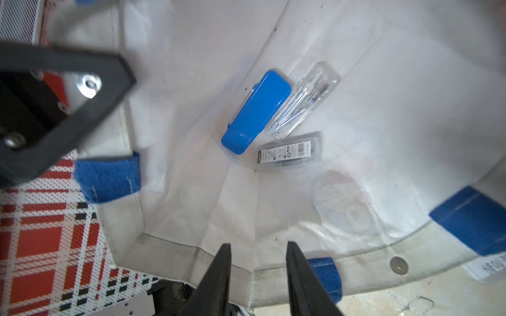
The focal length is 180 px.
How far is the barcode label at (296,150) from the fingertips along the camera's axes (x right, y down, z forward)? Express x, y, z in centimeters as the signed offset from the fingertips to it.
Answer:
(6.9, -5.9, 18.7)
